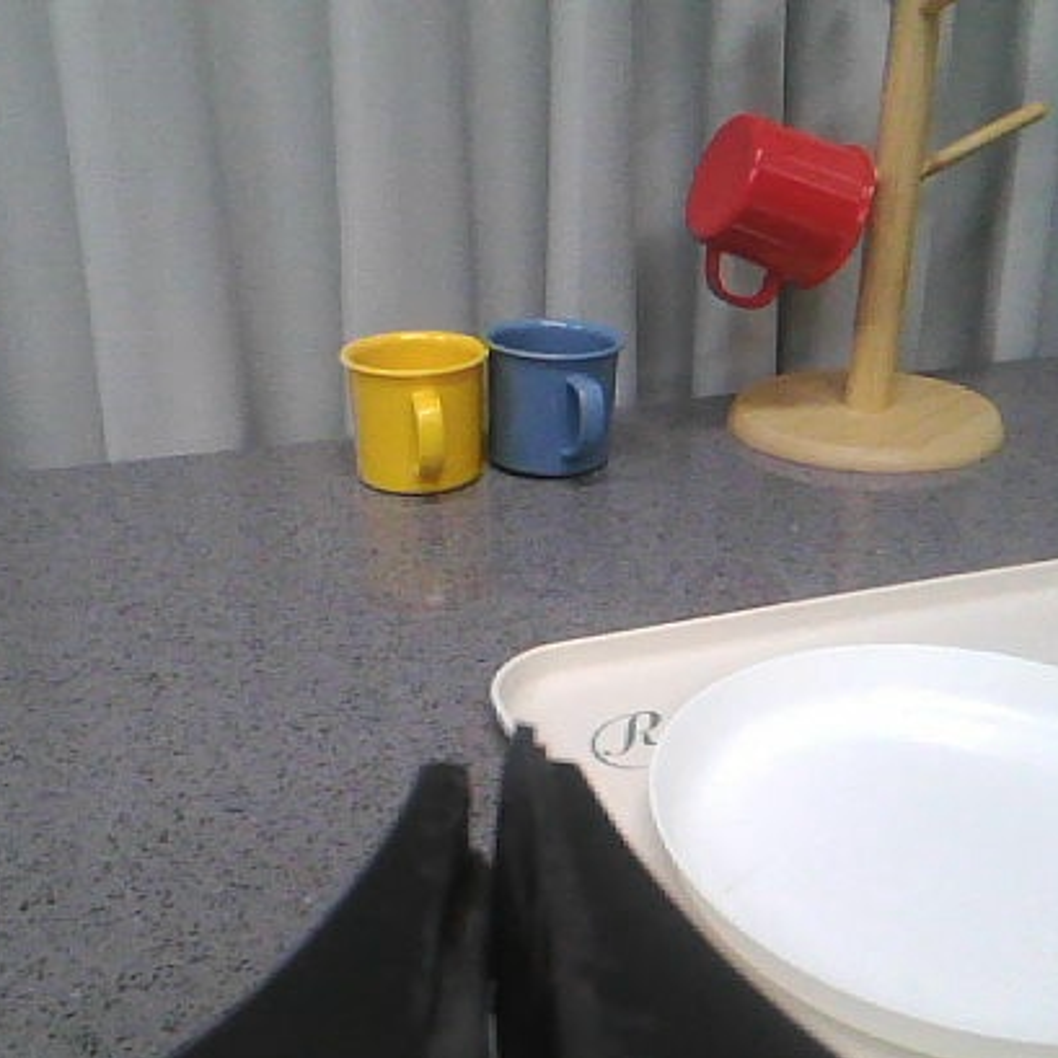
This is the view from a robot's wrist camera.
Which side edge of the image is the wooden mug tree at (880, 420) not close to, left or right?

Left.

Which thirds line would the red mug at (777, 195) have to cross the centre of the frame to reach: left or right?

Left.

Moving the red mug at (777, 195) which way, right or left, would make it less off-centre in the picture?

Left.

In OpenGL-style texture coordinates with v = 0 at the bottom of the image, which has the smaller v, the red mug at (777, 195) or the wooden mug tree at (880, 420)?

The wooden mug tree.

